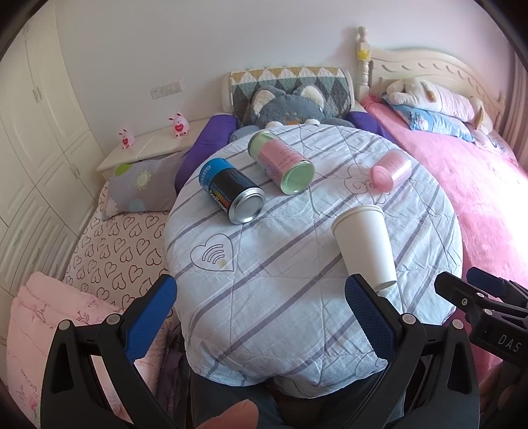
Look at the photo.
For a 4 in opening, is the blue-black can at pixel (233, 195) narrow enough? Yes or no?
Yes

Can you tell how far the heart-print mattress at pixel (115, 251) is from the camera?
About 87.2 cm

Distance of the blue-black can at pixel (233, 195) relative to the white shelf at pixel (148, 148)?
About 122.3 cm

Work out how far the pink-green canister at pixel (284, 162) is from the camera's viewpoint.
About 31.3 cm

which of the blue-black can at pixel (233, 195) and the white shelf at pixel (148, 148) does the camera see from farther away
The white shelf

